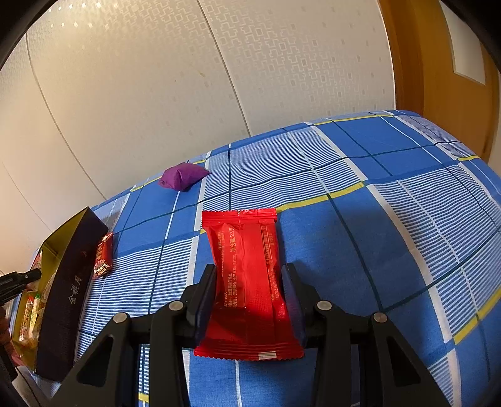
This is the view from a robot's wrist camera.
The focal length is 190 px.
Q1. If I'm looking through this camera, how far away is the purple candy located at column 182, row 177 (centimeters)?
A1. 23.7

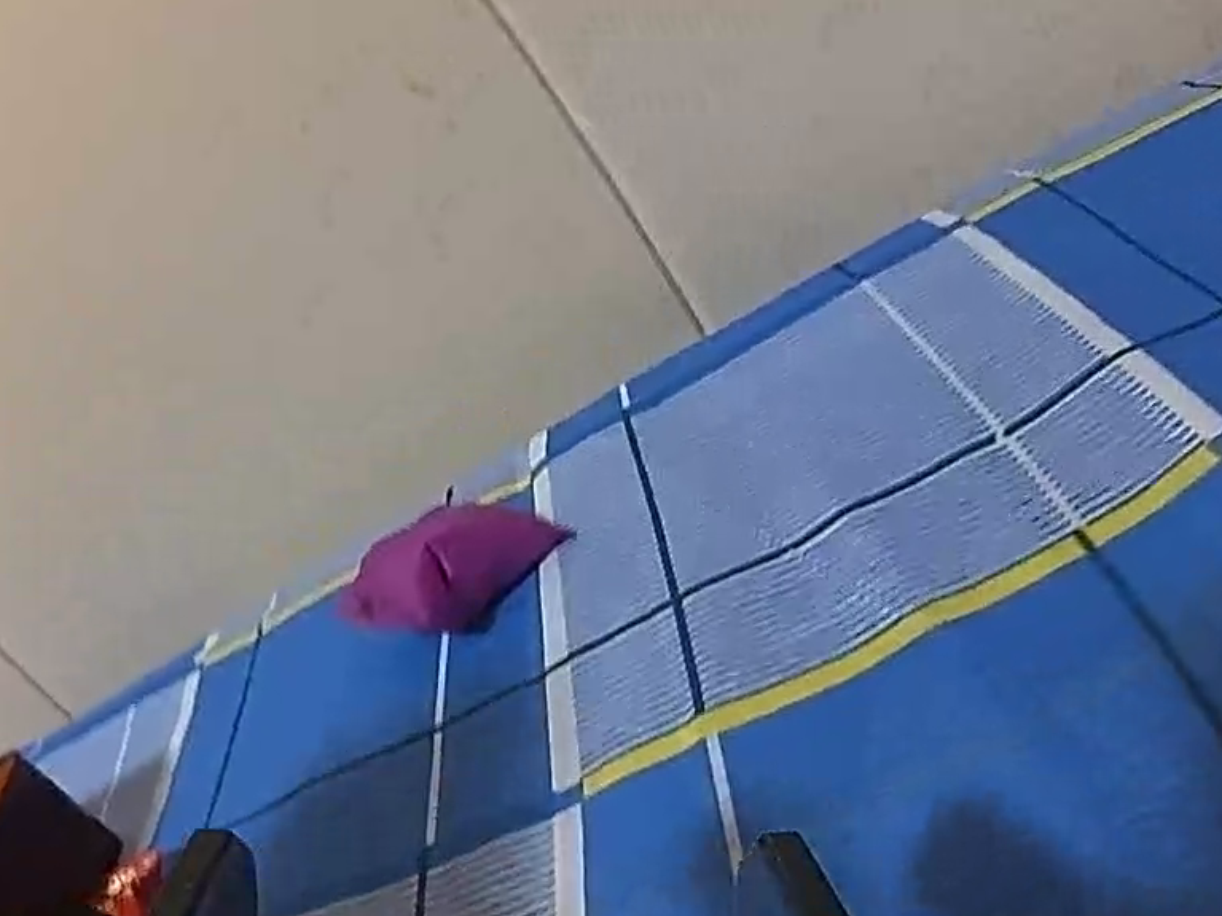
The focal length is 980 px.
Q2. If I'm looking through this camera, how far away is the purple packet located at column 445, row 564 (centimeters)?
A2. 29.5

